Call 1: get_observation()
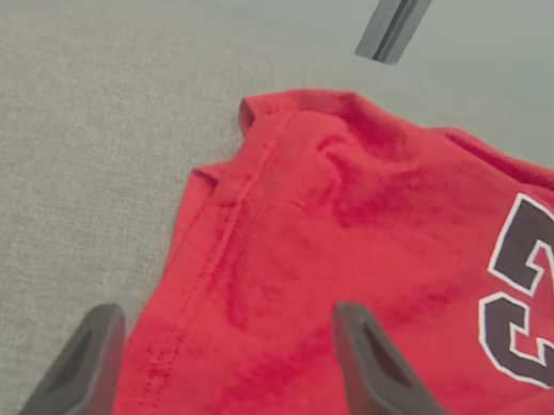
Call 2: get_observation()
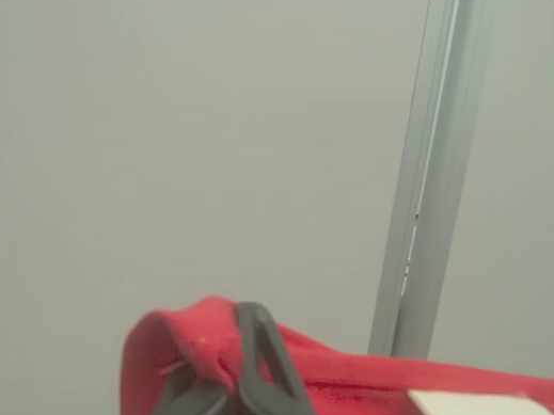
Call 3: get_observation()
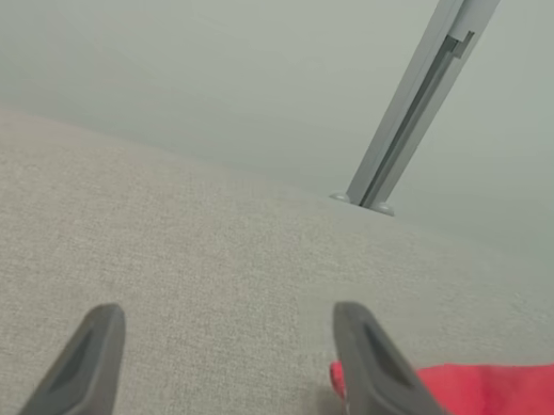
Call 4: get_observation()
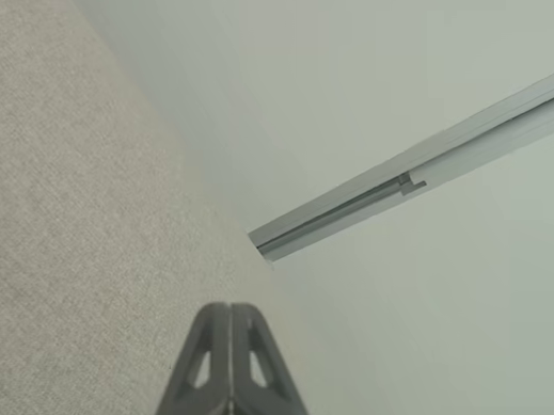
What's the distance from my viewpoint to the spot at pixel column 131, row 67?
about 70.1 centimeters
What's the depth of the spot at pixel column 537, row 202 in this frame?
about 78.3 centimeters
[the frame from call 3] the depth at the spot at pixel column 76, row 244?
about 29.0 centimeters
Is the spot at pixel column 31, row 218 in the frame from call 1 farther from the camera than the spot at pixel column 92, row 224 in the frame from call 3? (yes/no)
no
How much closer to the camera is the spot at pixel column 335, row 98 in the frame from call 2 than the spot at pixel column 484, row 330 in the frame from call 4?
37.8 centimeters
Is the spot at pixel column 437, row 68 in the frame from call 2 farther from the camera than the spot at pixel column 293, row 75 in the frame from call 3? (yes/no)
no
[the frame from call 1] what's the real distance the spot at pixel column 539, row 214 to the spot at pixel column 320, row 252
about 11.9 centimeters
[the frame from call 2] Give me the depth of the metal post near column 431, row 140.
about 54.5 centimeters
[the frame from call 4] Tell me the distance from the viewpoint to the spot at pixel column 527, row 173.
about 76.5 centimeters
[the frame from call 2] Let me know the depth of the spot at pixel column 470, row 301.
about 56.8 centimeters
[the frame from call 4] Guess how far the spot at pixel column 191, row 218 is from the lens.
about 36.9 centimeters
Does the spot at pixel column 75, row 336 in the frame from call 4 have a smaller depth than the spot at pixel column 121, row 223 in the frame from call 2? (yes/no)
yes
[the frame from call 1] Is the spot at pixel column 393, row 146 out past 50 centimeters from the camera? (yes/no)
no
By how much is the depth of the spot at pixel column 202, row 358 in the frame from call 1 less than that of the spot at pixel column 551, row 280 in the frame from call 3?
31.0 centimeters
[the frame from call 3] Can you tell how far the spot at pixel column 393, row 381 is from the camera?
about 8.2 centimeters
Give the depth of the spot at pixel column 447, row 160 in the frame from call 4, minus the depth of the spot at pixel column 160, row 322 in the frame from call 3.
50.1 centimeters
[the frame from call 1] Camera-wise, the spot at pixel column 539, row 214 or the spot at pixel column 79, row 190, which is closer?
the spot at pixel column 79, row 190
